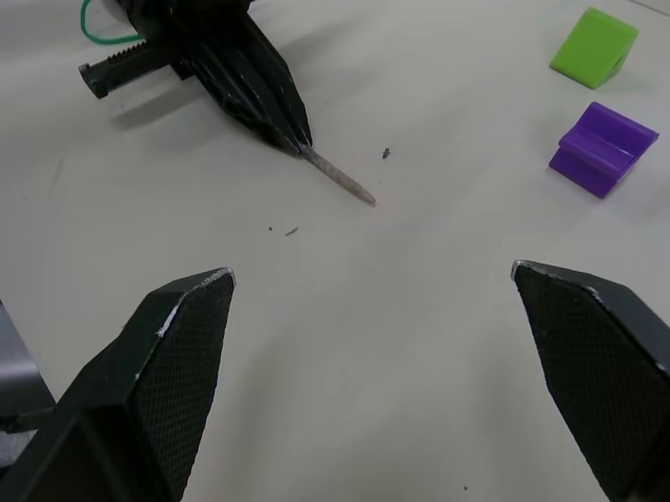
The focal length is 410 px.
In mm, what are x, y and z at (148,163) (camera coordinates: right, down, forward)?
(-91, -41, 198)

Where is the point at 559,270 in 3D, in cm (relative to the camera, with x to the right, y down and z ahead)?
(4.9, 0.5, 8.9)

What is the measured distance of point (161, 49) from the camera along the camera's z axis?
189 mm

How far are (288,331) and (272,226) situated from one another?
49 millimetres

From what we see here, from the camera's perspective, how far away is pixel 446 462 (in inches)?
4.42

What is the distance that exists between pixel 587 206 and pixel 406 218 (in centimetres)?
8.2

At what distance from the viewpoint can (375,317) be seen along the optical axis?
15.3cm

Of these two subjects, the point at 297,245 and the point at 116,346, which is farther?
the point at 297,245

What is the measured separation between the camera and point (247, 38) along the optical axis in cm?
19.5

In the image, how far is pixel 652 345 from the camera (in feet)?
0.199

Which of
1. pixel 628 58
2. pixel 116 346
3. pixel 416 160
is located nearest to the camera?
pixel 116 346

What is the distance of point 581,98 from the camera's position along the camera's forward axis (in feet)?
0.728

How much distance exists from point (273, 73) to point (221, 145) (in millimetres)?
43

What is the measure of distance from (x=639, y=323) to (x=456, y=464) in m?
0.067

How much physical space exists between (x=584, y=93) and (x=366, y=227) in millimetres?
154

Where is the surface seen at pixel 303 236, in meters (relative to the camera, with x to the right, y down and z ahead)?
(-0.014, -0.005, 0.174)

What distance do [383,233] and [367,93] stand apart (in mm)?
93

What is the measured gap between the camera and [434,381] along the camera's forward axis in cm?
13.2

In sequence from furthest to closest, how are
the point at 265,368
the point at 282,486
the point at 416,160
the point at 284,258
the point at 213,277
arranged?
the point at 416,160 > the point at 284,258 > the point at 265,368 > the point at 282,486 > the point at 213,277

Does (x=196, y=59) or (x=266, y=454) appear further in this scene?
(x=196, y=59)

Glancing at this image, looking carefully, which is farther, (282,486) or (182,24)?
(182,24)

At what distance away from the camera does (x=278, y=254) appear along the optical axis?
0.169 meters

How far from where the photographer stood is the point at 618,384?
0.065 meters
